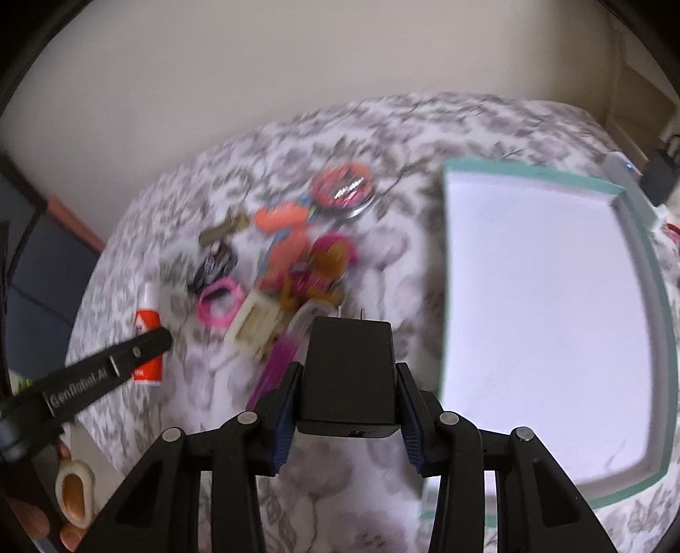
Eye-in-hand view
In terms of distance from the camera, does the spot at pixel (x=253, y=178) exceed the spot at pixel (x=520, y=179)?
yes
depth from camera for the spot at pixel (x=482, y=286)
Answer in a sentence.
Along the camera's viewing axis, the spot at pixel (x=482, y=286) is 18.6 cm out.
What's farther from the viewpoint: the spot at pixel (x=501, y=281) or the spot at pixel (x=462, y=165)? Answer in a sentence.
Between the spot at pixel (x=462, y=165) and the spot at pixel (x=501, y=281), the one that lies farther from the camera is the spot at pixel (x=462, y=165).
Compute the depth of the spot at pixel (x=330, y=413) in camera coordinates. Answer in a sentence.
From the lens, the spot at pixel (x=330, y=413) is about 9.0 cm away.
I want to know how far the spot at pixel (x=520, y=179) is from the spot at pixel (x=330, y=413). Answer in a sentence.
Going straight from the spot at pixel (x=520, y=179) to the spot at pixel (x=330, y=413) covers 27.3 cm.
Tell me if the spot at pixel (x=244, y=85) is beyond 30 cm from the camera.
yes
